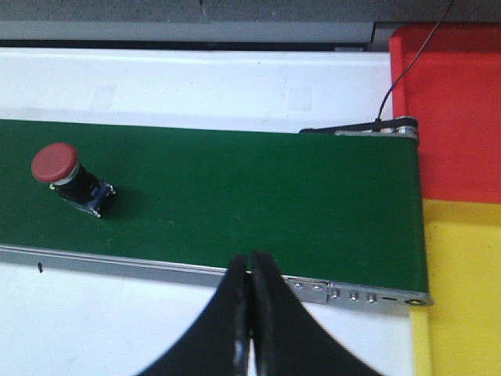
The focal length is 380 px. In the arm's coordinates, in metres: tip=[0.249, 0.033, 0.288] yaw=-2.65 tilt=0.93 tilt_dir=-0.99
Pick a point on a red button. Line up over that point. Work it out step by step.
Red button: at (55, 162)
Where the gripper would land: below the image
Offset right in the image ~ -0.174 m
Offset up in the image ~ 0.144 m
Image right, in the arm's axes = (cos(yaw), sin(yaw)) = (cos(-2.65), sin(-2.65)) = (-0.882, -0.472)
Image up, in the arm's axes = (-sin(yaw), cos(yaw)) = (0.472, -0.882)
Move = offset right * image right + offset up * image up = -0.174 * (-0.882, -0.472) + 0.144 * (0.472, -0.882) = (0.221, -0.045) m
Target = tip + move = (0.249, 0.033) + (0.221, -0.045) = (0.470, -0.012) m
Length of the move = sqrt(0.221**2 + (-0.045)**2) = 0.226 m
Lined up before the move (within 0.02 m)? 0.226 >= 0.02, so no
